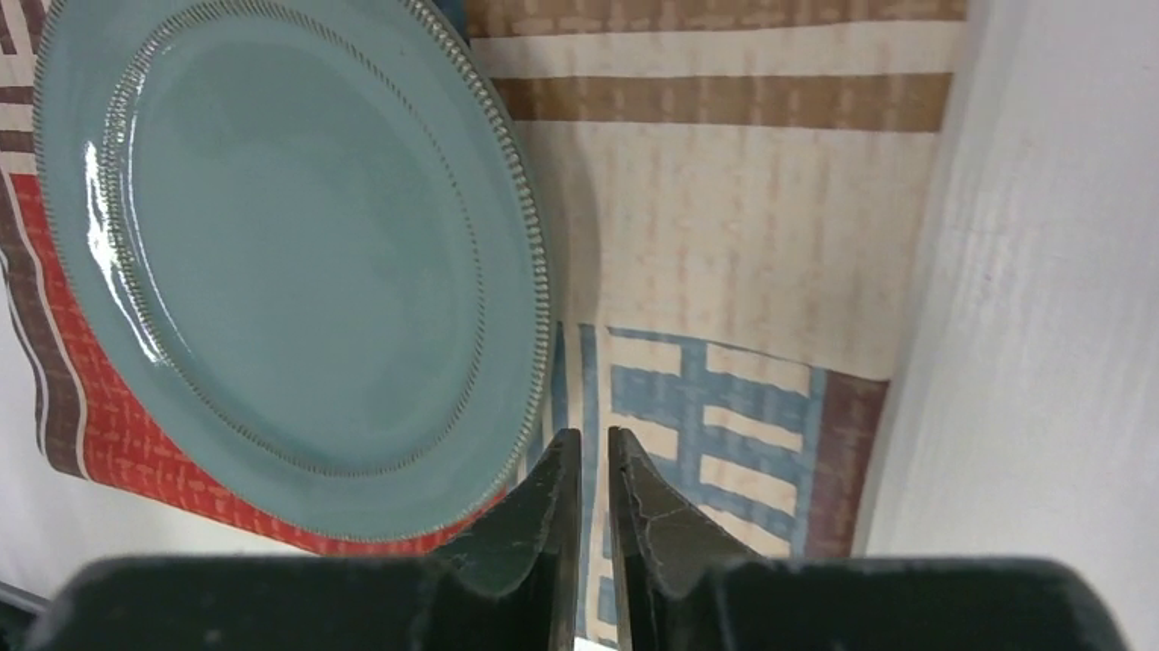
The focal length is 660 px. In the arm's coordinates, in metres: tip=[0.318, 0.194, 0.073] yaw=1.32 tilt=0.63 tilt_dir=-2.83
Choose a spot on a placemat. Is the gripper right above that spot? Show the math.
Placemat: at (729, 120)
Going straight down, the gripper lands at: (666, 354)
Offset right in the image ~ 0.015 m
Offset up in the image ~ 0.068 m
Image right, in the arm's axes = (cos(yaw), sin(yaw)) = (cos(1.32), sin(1.32)) = (0.248, 0.969)
Image up, in the arm's axes = (-sin(yaw), cos(yaw)) = (-0.969, 0.248)
Move = offset right * image right + offset up * image up = 0.015 * (0.248, 0.969) + 0.068 * (-0.969, 0.248) = (-0.062, 0.031) m
Goal = tip + move = (0.318, 0.194) + (-0.062, 0.031) = (0.256, 0.225) m
Length of the move = sqrt((-0.062)**2 + 0.031**2) = 0.069 m
Lined up (within 0.02 m)? 0.069 >= 0.02, so no
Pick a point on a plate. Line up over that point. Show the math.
Plate: at (288, 185)
Going straight down, the gripper lands at: (666, 354)
Offset right in the image ~ -0.134 m
Offset up in the image ~ 0.047 m
Image right, in the arm's axes = (cos(yaw), sin(yaw)) = (cos(1.32), sin(1.32)) = (0.248, 0.969)
Image up, in the arm's axes = (-sin(yaw), cos(yaw)) = (-0.969, 0.248)
Move = offset right * image right + offset up * image up = -0.134 * (0.248, 0.969) + 0.047 * (-0.969, 0.248) = (-0.079, -0.118) m
Goal = tip + move = (0.318, 0.194) + (-0.079, -0.118) = (0.239, 0.076) m
Length of the move = sqrt((-0.079)**2 + (-0.118)**2) = 0.142 m
Lined up before moving (within 0.02 m)? 0.142 >= 0.02, so no
